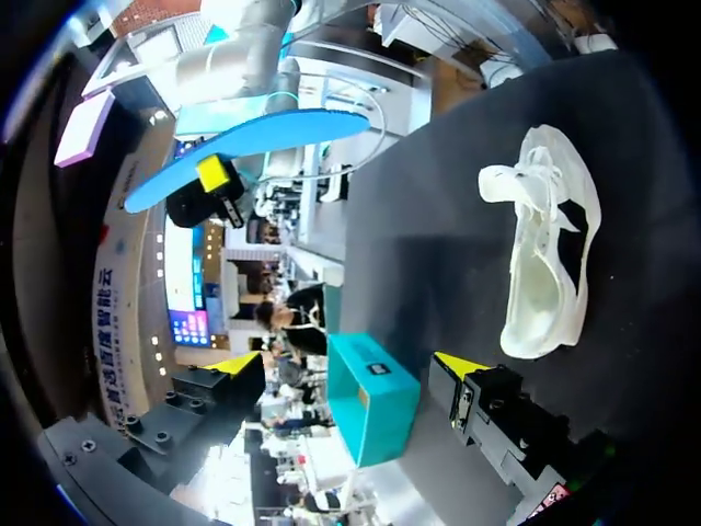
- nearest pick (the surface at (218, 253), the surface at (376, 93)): the surface at (376, 93)
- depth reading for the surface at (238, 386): 0.08 m
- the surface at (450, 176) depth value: 0.42 m
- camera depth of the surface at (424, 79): 1.41 m
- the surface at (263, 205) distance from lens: 2.64 m
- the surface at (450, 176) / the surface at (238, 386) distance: 0.49 m
